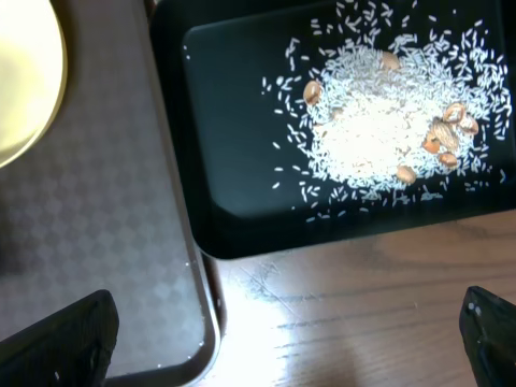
- If the end effector travels 30 cm straight along where it's pointed, does it stop short of the brown tray @ <102, 258>?
= No.
- need to line the fingers up with the brown tray @ <102, 258>, which way, left or right?
= left
